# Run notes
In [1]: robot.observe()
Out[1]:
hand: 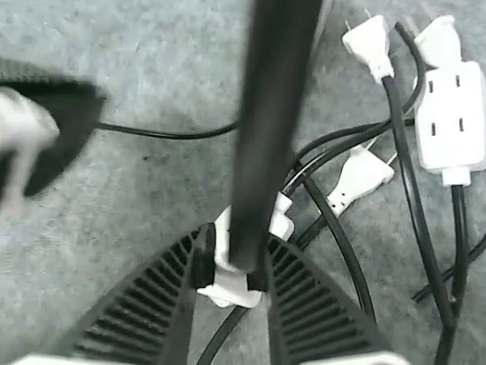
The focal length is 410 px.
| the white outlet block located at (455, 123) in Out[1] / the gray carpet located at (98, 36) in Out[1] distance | 8 inches |
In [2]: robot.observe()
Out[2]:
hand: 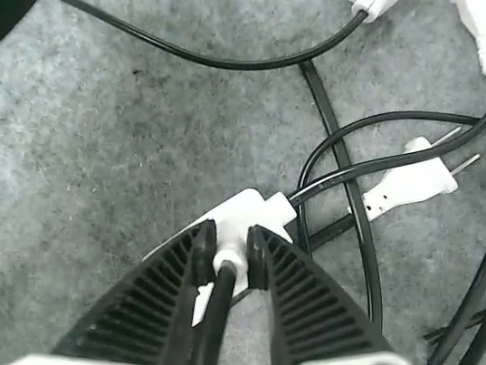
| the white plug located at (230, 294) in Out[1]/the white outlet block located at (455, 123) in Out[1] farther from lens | the white outlet block |
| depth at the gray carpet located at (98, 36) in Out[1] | 10 inches |
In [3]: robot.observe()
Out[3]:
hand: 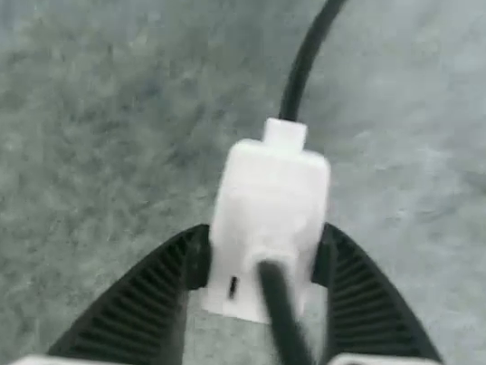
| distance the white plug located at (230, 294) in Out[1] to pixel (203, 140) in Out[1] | 4 inches |
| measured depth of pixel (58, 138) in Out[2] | 6 inches |
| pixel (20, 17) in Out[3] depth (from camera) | 5 inches |
